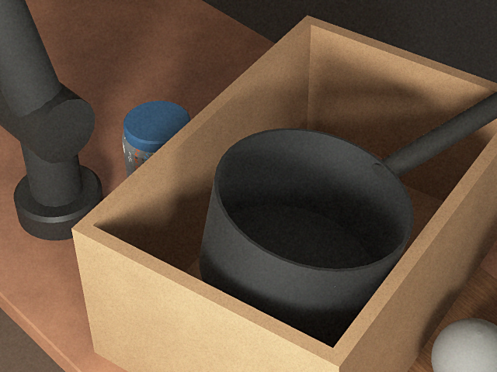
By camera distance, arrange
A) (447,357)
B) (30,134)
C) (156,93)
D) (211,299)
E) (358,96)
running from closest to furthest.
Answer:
(211,299)
(447,357)
(30,134)
(358,96)
(156,93)

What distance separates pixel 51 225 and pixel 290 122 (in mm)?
282

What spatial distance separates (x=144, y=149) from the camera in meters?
0.996

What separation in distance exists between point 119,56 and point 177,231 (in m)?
0.401

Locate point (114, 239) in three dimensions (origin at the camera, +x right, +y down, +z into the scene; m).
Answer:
(-0.111, 0.045, 0.845)

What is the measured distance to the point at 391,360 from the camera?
881 millimetres

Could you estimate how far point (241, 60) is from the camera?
1.309 metres

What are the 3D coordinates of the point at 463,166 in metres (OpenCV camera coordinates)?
(0.226, -0.021, 1.065)

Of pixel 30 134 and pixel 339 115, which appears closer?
pixel 30 134

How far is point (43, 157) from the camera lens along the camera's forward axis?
992mm

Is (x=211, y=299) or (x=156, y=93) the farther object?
(x=156, y=93)

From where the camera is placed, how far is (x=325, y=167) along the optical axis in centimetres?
92.6

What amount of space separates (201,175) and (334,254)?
158 millimetres

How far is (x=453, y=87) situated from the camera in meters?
1.011

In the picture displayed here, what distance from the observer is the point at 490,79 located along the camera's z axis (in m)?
1.336

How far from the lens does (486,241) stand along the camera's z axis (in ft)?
3.380

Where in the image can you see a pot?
[315, 220]

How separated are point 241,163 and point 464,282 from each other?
0.917ft
